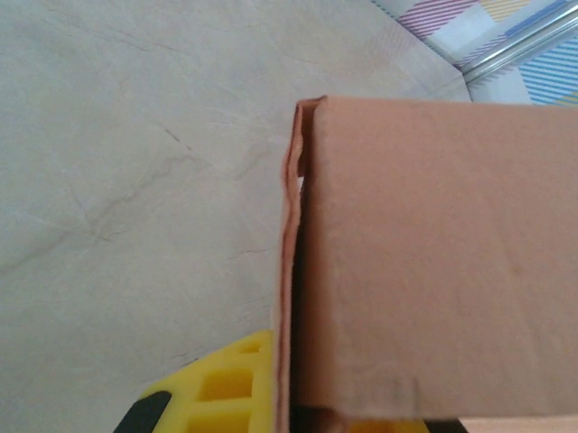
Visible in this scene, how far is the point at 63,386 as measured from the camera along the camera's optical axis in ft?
0.418

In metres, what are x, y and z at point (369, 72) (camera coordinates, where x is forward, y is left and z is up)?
(0.384, -0.093, 0.158)

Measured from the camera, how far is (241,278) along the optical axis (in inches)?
7.60

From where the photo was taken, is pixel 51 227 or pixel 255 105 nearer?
pixel 51 227

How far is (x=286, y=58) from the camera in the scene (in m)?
0.286

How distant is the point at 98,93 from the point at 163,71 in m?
0.042

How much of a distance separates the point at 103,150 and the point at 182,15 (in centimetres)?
11.5

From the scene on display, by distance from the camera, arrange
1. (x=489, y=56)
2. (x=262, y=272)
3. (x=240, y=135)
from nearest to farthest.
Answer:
(x=262, y=272) < (x=240, y=135) < (x=489, y=56)

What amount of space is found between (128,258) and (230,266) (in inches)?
2.11

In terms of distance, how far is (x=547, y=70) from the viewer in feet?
2.017

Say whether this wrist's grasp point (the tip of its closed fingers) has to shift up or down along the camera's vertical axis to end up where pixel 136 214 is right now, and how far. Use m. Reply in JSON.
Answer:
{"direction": "up", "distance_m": 0.037}

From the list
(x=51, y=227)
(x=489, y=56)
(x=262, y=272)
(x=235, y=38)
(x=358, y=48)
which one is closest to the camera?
(x=51, y=227)

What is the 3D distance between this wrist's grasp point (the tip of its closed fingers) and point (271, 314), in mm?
105

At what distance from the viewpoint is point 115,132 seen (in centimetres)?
17.0

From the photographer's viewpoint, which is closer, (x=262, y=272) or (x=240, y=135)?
(x=262, y=272)

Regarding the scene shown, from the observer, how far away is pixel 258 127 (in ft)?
0.782

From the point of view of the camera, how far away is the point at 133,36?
193 millimetres

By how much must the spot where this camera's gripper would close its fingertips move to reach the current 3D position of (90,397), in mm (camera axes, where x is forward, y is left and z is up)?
(39, 73, -32)

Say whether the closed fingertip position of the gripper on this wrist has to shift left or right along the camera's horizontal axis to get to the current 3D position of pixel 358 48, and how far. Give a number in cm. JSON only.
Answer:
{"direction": "right", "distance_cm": 8.0}

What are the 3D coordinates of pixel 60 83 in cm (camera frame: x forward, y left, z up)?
(15.9, 10.1, 6.1)

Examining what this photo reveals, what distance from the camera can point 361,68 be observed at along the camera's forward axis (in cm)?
37.3

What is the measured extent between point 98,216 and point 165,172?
0.136 feet

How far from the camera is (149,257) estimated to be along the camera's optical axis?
16.3 cm

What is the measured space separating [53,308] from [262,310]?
9.9 cm

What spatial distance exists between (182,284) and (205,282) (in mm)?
12

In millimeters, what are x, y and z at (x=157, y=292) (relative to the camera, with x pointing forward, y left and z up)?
(160, 57, -34)
